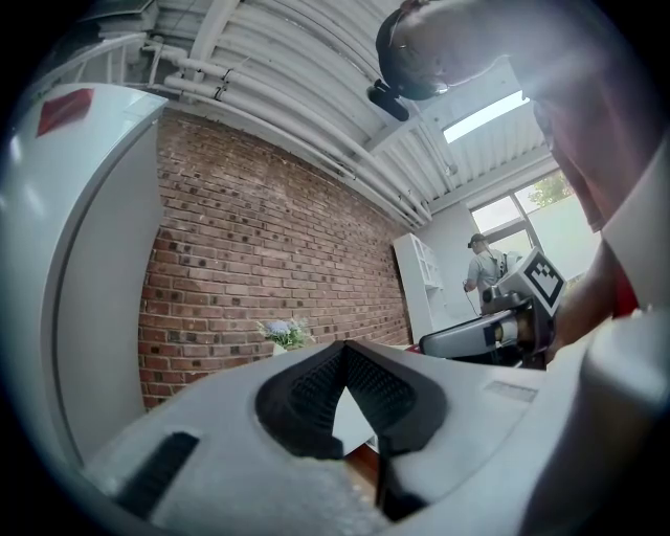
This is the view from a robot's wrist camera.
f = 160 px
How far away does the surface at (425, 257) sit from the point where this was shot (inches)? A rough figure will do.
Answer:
77 in
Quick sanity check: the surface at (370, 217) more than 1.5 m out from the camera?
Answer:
yes
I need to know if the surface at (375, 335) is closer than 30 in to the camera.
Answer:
no
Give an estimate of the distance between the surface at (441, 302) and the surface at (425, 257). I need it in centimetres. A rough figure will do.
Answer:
71 cm
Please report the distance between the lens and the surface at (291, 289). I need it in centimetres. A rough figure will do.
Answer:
93 cm
